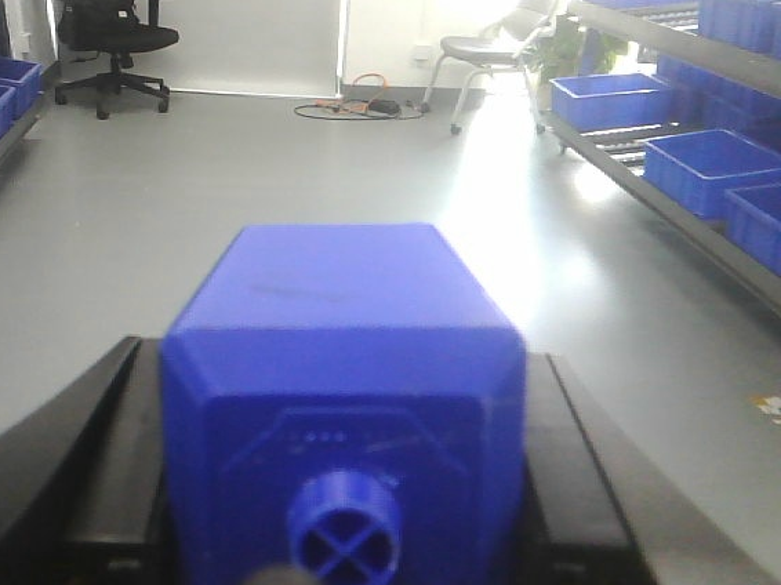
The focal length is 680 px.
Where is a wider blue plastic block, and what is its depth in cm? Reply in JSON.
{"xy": [344, 369], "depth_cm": 7.5}
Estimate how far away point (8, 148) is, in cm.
250.0
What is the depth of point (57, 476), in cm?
7.6
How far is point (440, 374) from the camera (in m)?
0.07
